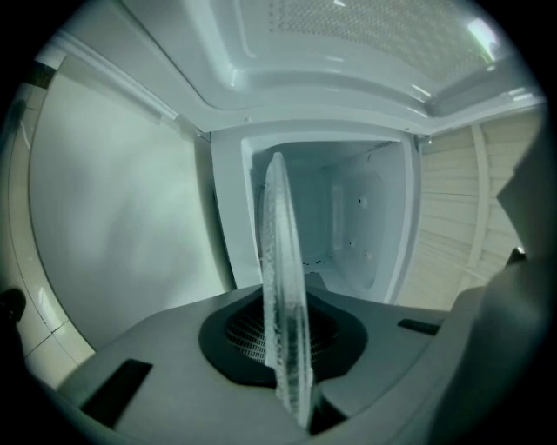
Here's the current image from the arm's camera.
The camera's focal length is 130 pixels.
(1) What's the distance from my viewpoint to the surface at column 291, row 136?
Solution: Roughly 4.4in from the viewpoint.
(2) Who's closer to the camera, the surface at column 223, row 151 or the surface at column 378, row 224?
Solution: the surface at column 223, row 151
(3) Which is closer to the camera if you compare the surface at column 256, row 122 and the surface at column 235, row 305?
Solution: It's the surface at column 235, row 305.
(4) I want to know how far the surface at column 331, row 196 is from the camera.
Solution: Roughly 13.2in from the viewpoint.
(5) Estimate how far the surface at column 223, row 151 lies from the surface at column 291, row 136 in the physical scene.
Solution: My estimate is 2.6in.
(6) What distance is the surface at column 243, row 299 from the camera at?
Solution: 3.0in.
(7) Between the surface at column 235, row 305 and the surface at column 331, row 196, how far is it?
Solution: Approximately 13.2in.
